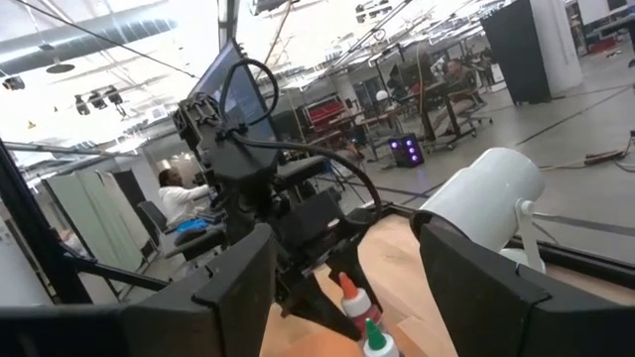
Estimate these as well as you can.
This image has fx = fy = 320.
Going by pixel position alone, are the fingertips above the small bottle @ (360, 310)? yes
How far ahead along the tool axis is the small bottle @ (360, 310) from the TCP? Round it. ~0.15 metres
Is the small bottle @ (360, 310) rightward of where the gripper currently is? yes
